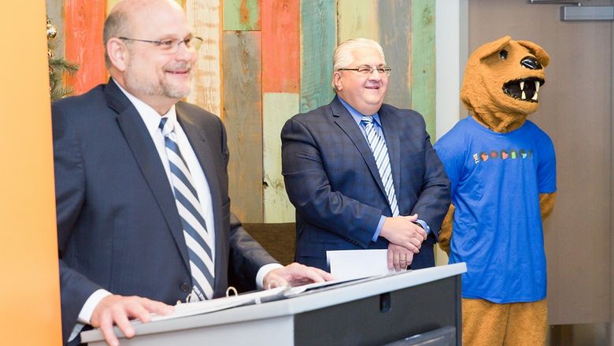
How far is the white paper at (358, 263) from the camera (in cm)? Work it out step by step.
Edge pixels: (328, 266), (387, 263)
Physical span ≈ 20.8 cm
Apparent span = sqrt((387 - 328)^2 + (266 - 263)^2) = 59 px
Focal length ≈ 890 px
Distance from the camera = focal length * physical span / apparent span = 890 * 20.8 / 59 = 313.8 cm
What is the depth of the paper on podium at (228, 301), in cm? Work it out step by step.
Edge pixels: (154, 316), (285, 293)
Physical span ≈ 21.0 cm
Apparent span = sqrt((285 - 154)^2 + (316 - 293)^2) = 133 px
Distance from the camera = focal length * physical span / apparent span = 890 * 21.0 / 133 = 140.5 cm
